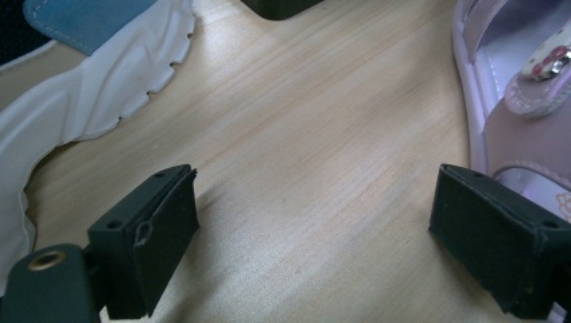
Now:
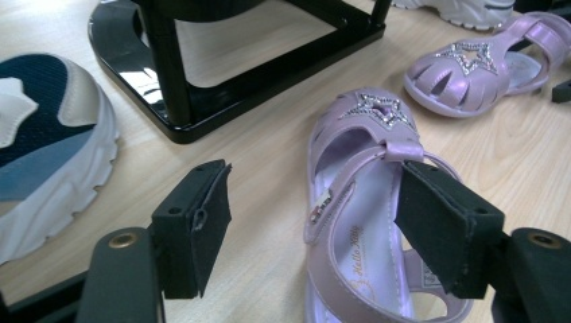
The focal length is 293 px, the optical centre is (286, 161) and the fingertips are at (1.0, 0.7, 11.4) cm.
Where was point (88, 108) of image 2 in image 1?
out of view
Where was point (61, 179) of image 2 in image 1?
[133, 37]
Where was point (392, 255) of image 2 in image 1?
out of view
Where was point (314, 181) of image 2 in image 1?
[474, 60]
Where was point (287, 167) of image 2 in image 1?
[420, 50]
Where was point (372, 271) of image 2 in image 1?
out of view
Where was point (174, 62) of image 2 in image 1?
out of view
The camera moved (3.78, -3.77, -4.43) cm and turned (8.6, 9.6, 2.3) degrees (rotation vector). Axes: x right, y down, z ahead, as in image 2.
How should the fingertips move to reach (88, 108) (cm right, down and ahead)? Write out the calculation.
Same point in image 1: out of view, so can't triangulate
Depth by eye ≈ 16.9 cm
Right of the camera = (x - centre x) * depth / focal length = (88 - 286) * 16.9 / 293 = -11.4 cm
Down from the camera = (y - centre y) * depth / focal length = (108 - 161) * 16.9 / 293 = -3.1 cm
From the fingertips = (right, down, depth) - fingertips = (-11.4, -3.1, 16.9) - (1.0, 0.7, 11.4) = (-12.4, -3.8, 5.5) cm
Between the fingers? no
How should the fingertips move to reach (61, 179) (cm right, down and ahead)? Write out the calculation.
Same point in image 1: (133, 37)
Lens distortion: small
Without the rotation = (133, 37) rotated by (-8.6, -9.6, -2.3) degrees = (70, 83)
Shift in y = 83 - 179 = -96 px
Pixels from centre = 83 - 161 = -78 px
Depth = (focal length * move down - pixels from centre * move ahead) / shift = (293 * (-3.77) - (-78) * (-4.43)) / (-96) = (-1104.61 - 345.54) / (-96) = -1450.15 / (-96) = 15.1 cm
Right of the camera = (x - centre x) * depth / focal length = (61 - 286) * 15.1 / 293 = -11.6 cm
Down from the camera = (y - centre y) * depth / focal length = (179 - 161) * 15.1 / 293 = 0.9 cm
From the fingertips = (right, down, depth) - fingertips = (-11.6, 0.9, 15.1) - (1.0, 0.7, 11.4) = (-12.6, 0.2, 3.7) cm
Between the fingers? no
